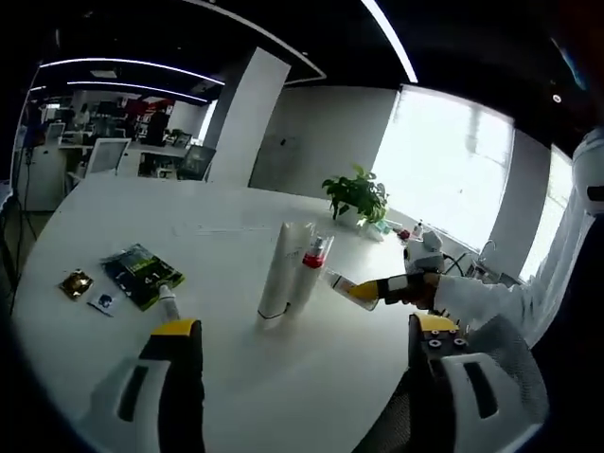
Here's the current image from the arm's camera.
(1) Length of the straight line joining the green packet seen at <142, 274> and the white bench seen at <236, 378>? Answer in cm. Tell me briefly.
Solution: 24.1 cm or so.
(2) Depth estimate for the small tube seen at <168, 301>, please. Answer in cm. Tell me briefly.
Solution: I'd say 22.0 cm.
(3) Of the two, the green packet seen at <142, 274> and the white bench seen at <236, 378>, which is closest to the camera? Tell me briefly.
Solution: Pretty sure it's the white bench.
